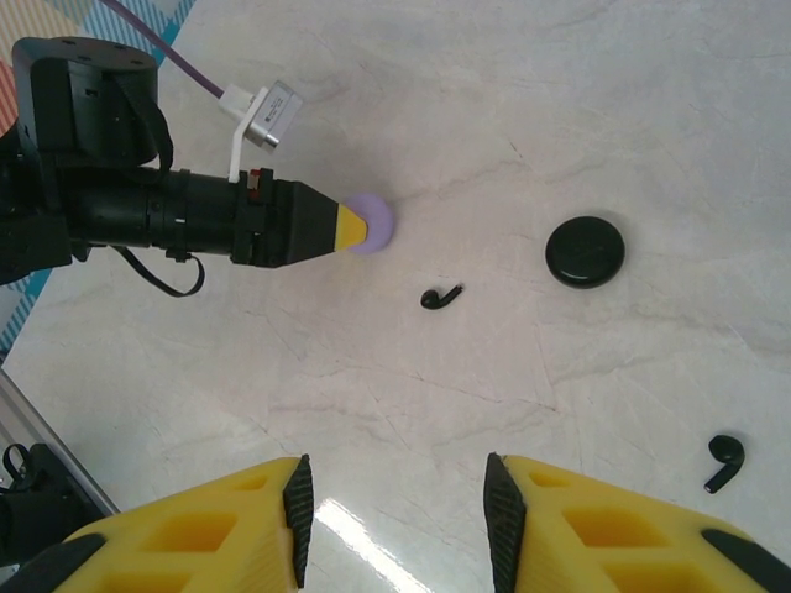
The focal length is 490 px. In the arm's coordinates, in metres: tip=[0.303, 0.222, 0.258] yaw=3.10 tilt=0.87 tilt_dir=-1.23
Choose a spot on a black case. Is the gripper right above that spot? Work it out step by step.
Black case: at (585, 252)
Spot straight below the gripper: (555, 466)
Gap right in the picture ≈ 0.036 m
Gap up in the picture ≈ 0.132 m
Picture right, in the arm's axes = (cos(yaw), sin(yaw)) = (cos(3.10), sin(3.10)) = (-0.999, 0.042)
Picture up, in the arm's axes = (-sin(yaw), cos(yaw)) = (-0.042, -0.999)
Move = gap right × picture right + gap up × picture up = 0.036 × (-0.999, 0.042) + 0.132 × (-0.042, -0.999) = (-0.042, -0.130) m
Goal = tip + move = (0.303, 0.222) + (-0.042, -0.130) = (0.261, 0.092) m
Distance to move = √((-0.042)² + (-0.130)²) = 0.137 m
Lined up (within 0.02 m)? 0.137 ≥ 0.02, so no
